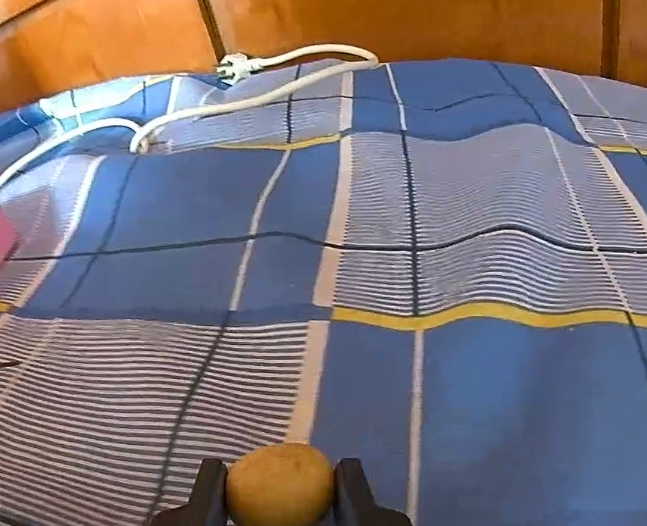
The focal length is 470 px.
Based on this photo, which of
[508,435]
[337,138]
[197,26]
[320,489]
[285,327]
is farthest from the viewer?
[197,26]

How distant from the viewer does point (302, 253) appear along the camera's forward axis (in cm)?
22.0

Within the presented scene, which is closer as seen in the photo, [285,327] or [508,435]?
[508,435]

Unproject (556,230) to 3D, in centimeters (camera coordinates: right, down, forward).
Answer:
(10.9, -1.9, 19.9)

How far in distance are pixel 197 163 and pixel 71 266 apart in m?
0.109

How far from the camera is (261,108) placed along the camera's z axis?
33.6cm

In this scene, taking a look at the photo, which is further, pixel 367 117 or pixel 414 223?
pixel 367 117

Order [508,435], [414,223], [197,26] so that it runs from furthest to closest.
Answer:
[197,26], [414,223], [508,435]

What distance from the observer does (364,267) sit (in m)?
0.206

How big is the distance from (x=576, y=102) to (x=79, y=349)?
1.255 feet

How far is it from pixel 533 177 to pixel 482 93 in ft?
0.399

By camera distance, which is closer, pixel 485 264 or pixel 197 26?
pixel 485 264

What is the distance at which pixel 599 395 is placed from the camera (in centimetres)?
13.6

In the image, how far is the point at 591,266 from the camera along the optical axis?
0.595 feet

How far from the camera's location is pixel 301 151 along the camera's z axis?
0.296m

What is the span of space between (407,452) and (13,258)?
27.4 cm

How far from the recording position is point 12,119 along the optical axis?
44.5cm

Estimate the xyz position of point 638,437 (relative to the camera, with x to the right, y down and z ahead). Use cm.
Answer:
(10.7, 5.1, 12.1)

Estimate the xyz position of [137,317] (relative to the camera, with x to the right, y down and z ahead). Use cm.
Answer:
(-8.4, 2.3, 19.9)

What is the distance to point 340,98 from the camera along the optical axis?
324mm

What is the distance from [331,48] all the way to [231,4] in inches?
4.67

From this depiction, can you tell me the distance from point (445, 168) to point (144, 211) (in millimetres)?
179

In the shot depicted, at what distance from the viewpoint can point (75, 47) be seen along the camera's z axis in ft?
1.394
